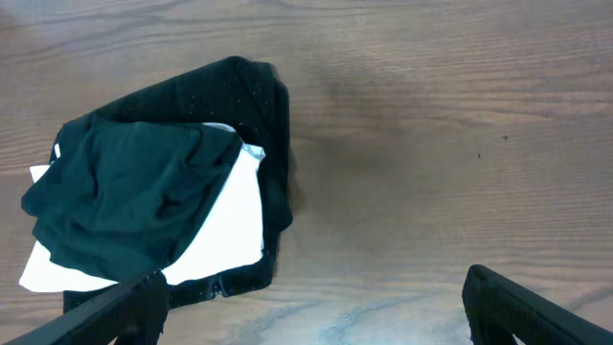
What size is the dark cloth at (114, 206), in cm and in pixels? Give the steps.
Physical size ≈ 13.3 cm
Opposite edges: (81, 270), (158, 123)
Apparent size = √((158 − 81)² + (270 − 123)²) = 166 px
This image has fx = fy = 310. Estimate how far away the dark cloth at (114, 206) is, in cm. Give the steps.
Depth = focal length × physical size ÷ apparent size = 310 × 13.3 ÷ 166 = 24.8 cm
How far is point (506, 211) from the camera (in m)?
0.332
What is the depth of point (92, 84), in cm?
47.0
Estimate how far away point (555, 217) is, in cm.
32.3
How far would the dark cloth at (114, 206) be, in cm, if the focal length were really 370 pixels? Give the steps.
Depth = focal length × physical size ÷ apparent size = 370 × 13.3 ÷ 166 = 29.6 cm
